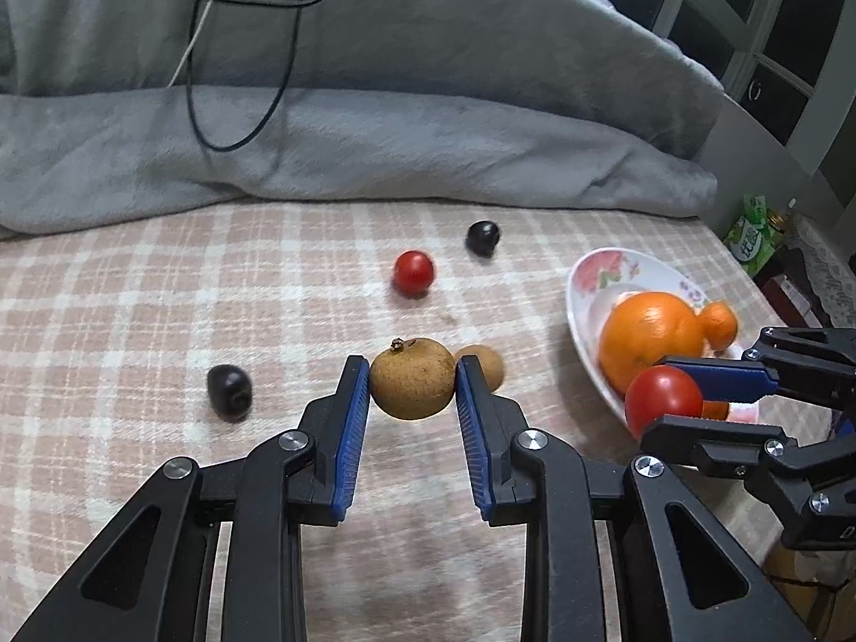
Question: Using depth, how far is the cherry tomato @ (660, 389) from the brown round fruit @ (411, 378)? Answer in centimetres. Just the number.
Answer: 8.9

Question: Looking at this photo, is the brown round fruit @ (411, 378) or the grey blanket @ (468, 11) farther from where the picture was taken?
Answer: grey blanket

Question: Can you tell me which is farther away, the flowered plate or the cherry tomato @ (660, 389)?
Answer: flowered plate

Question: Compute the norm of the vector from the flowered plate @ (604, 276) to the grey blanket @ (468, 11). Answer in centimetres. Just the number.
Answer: 22.5

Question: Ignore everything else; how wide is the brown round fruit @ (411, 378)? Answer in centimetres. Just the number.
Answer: 2.6

